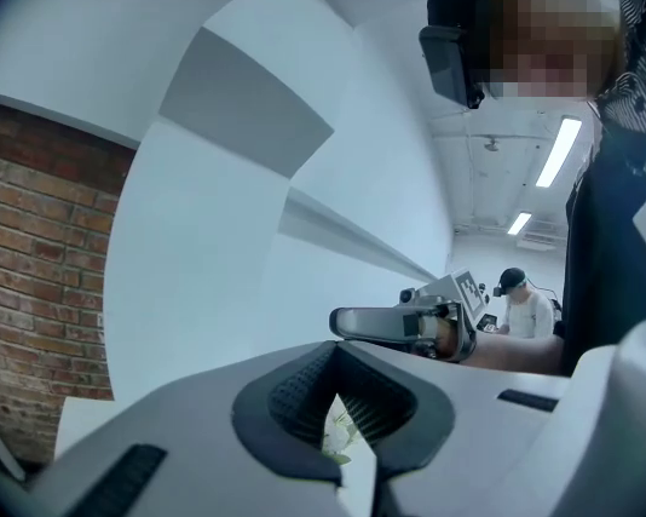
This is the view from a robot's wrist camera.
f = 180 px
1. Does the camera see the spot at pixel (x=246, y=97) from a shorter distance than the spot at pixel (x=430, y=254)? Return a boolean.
True
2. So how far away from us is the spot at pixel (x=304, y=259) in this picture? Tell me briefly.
Estimated at 0.93 m.
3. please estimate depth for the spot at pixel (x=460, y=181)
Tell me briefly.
2.54 m or so.
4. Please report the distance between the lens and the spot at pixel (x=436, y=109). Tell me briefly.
1.46 m or so.
